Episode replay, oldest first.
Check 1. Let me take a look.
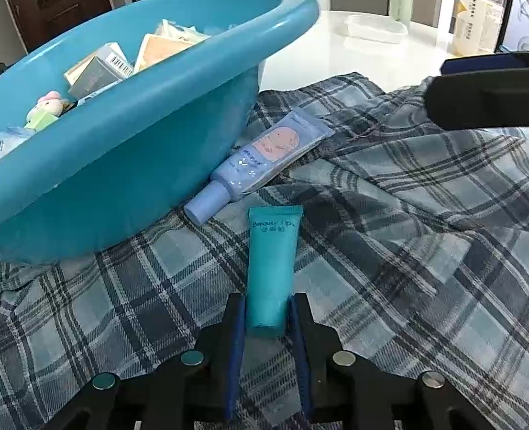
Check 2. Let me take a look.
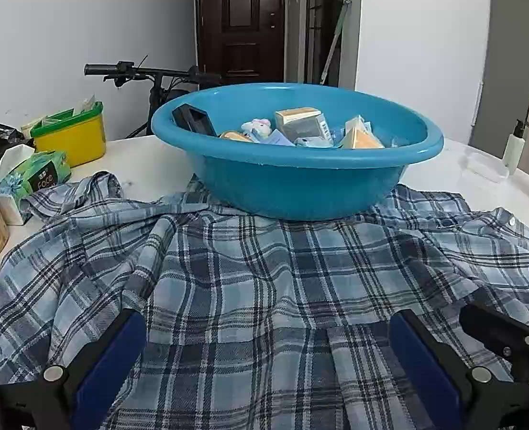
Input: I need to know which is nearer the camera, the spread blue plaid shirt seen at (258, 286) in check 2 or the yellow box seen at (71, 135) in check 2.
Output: the spread blue plaid shirt
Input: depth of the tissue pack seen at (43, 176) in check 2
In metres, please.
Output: roughly 0.336 metres
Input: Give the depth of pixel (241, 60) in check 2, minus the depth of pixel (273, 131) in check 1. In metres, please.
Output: 3.510 metres
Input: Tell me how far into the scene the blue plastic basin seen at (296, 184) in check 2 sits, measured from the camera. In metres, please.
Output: roughly 0.247 metres
